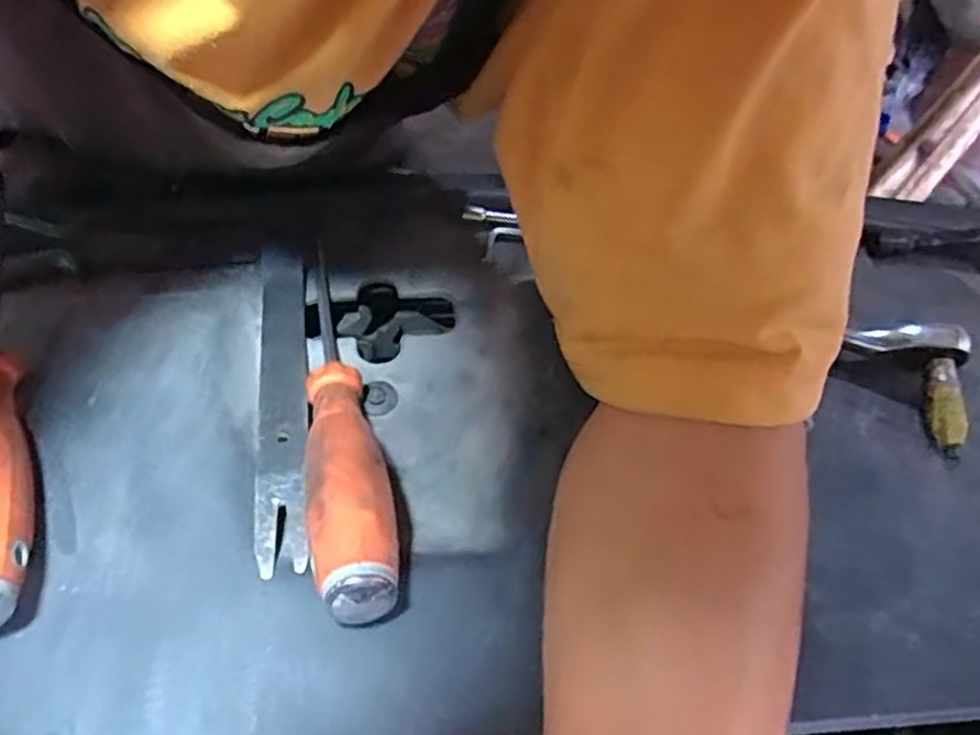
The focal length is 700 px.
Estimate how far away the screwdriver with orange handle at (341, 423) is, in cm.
31.0
